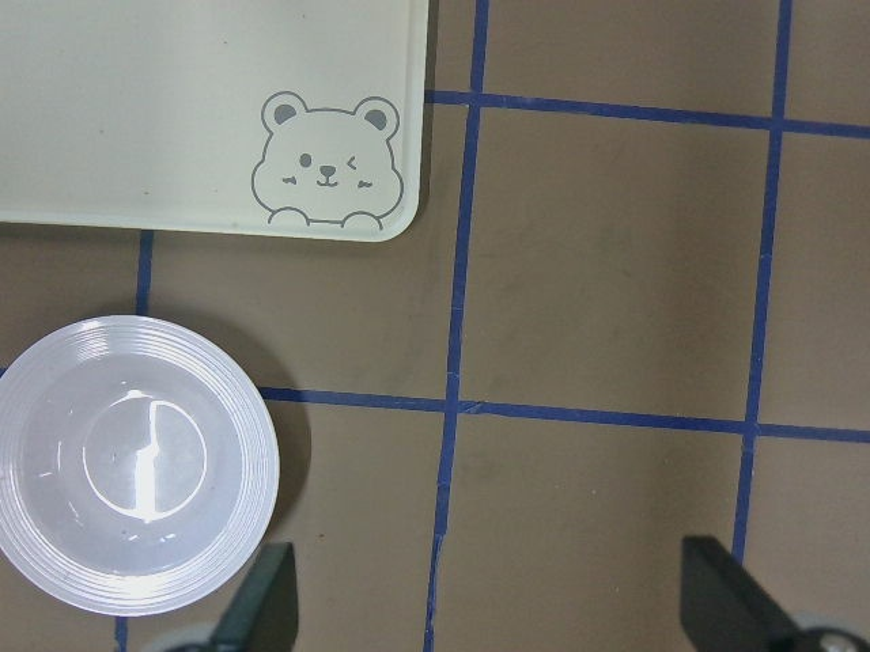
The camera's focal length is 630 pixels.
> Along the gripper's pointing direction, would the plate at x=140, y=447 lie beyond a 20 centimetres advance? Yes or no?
yes
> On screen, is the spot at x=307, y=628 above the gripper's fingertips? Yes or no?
no
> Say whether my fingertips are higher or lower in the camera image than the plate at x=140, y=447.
lower
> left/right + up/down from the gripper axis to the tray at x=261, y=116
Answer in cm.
15 centimetres left and 19 centimetres up
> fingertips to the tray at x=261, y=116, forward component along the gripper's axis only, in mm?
about 343 millimetres
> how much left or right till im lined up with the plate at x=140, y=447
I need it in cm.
24 centimetres left
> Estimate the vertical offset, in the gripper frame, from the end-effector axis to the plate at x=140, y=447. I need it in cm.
7 centimetres down
